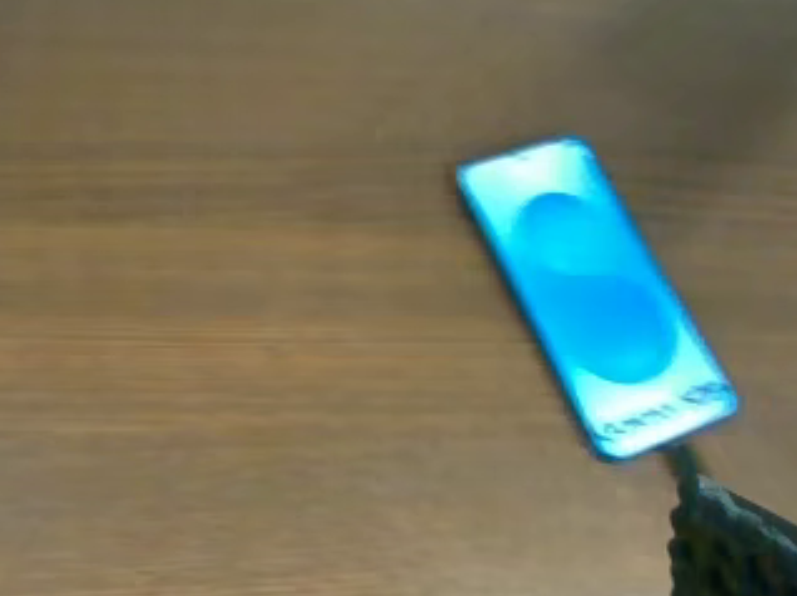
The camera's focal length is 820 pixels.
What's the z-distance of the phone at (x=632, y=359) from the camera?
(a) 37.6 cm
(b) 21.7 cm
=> (a)
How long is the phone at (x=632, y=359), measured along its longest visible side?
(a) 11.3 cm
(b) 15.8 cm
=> (b)
